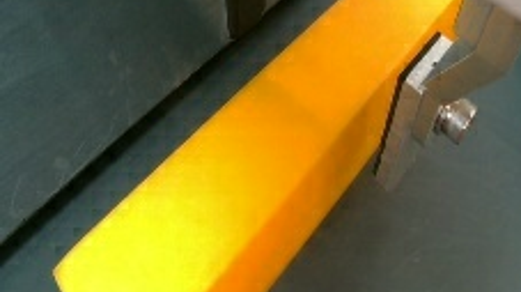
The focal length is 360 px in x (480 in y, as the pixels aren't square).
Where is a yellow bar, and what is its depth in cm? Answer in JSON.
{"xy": [159, 288], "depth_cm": 9.9}
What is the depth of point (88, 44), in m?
0.153
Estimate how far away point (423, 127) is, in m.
0.113
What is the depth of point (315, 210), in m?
0.137
